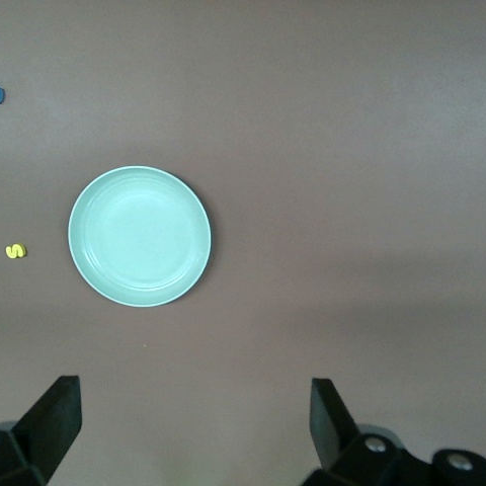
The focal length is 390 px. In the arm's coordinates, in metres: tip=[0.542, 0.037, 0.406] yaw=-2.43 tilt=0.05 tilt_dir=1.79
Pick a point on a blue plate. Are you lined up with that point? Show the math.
Blue plate: pixel (138, 228)
Spot straight below the gripper: (222, 240)
Error right in the image ≈ -0.120 m
Error up in the image ≈ 0.019 m
Image right, in the arm's axes = (cos(yaw), sin(yaw)) = (cos(-2.43), sin(-2.43)) = (-0.757, -0.653)
Image up, in the arm's axes = (-sin(yaw), cos(yaw)) = (0.653, -0.757)
Move = error right × image right + error up × image up = -0.120 × (-0.757, -0.653) + 0.019 × (0.653, -0.757) = (0.103, 0.064) m
Goal = tip + move = (0.542, 0.037) + (0.103, 0.064) = (0.645, 0.101) m
Length of the move = √(0.103² + 0.064²) = 0.121 m
Lined up (within 0.02 m)? 0.121 ≥ 0.02, so no
